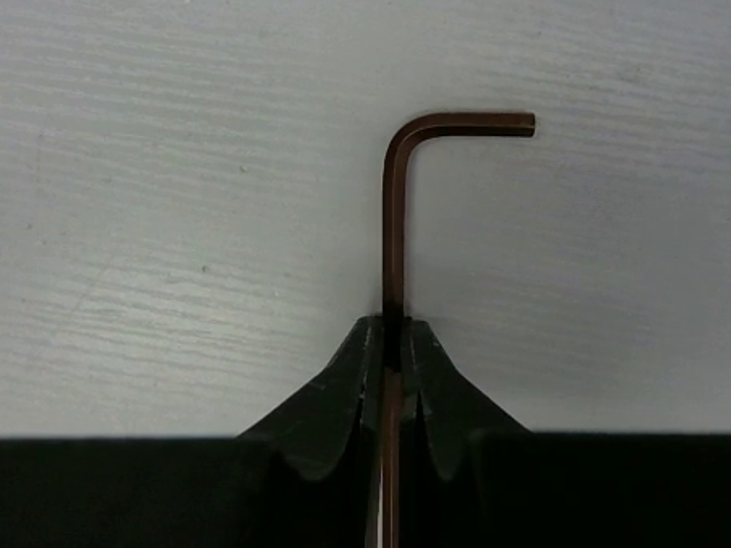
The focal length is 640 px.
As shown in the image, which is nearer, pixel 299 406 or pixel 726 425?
pixel 299 406

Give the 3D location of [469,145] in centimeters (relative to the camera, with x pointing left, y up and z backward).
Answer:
(-2.2, 2.8, -13.5)

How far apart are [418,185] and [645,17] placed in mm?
57

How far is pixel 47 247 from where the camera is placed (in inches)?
5.75

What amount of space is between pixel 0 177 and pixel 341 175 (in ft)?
0.24

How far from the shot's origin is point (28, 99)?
13.5 cm

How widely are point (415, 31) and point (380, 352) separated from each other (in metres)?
0.06

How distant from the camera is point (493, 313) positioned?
148mm

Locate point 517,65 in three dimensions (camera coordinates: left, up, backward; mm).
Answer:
(-31, 43, -128)

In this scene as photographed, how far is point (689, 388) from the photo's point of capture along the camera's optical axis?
0.15m

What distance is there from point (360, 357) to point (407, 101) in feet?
0.18

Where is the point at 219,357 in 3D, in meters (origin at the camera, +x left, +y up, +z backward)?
(0.035, -0.020, -0.155)

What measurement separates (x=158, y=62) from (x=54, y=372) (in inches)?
3.12

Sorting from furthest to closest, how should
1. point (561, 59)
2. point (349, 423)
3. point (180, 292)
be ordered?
1. point (180, 292)
2. point (561, 59)
3. point (349, 423)

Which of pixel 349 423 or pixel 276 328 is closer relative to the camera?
pixel 349 423

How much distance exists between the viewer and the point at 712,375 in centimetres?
15.2

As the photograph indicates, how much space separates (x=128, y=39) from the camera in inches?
5.10

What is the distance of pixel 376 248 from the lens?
144 millimetres

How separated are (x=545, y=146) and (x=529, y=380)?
0.185ft

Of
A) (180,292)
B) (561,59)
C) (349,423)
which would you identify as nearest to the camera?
(349,423)

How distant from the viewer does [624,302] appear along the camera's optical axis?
0.479 feet

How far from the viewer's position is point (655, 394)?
154mm
